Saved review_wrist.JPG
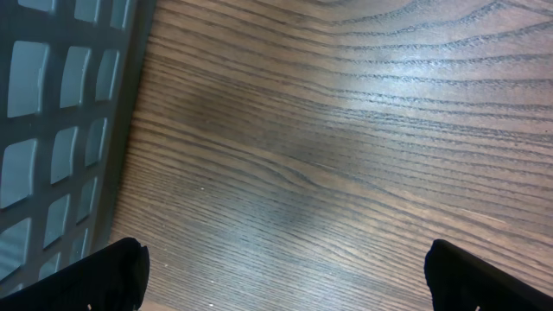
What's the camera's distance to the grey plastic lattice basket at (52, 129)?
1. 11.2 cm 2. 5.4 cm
1
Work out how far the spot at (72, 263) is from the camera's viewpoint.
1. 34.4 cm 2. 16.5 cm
2
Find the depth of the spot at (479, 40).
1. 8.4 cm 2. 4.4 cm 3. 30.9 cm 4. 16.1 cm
4
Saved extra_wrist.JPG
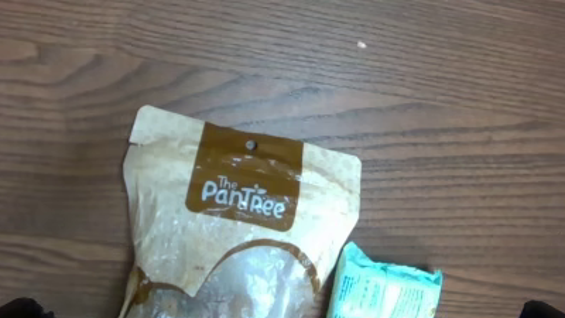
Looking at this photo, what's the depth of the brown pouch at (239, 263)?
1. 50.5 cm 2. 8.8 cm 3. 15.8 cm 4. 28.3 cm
4
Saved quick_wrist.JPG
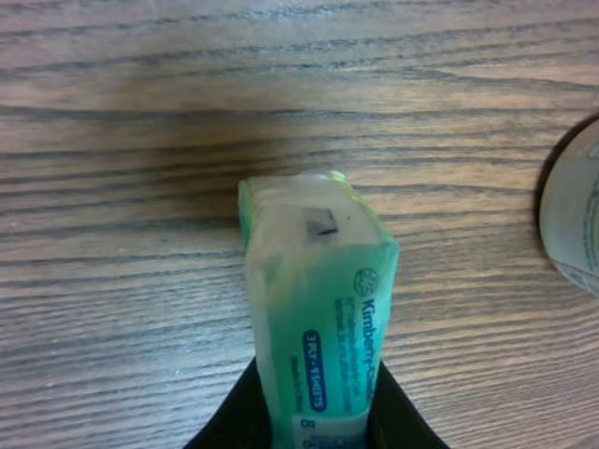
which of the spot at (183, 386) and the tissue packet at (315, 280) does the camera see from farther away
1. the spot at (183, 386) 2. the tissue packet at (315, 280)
1
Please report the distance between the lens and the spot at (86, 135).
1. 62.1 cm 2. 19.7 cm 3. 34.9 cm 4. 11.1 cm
4
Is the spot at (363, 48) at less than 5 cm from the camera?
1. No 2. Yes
1
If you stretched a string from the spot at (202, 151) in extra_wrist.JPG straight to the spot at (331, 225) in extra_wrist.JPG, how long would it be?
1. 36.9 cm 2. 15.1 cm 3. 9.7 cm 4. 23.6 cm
3
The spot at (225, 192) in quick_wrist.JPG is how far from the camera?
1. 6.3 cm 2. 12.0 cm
2
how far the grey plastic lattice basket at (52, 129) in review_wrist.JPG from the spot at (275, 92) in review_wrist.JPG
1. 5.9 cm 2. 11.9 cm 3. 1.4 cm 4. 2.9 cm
2
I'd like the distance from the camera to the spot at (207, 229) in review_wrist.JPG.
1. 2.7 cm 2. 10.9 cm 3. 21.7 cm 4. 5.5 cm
3
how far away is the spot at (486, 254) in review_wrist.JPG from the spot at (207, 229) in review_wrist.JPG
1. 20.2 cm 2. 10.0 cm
1
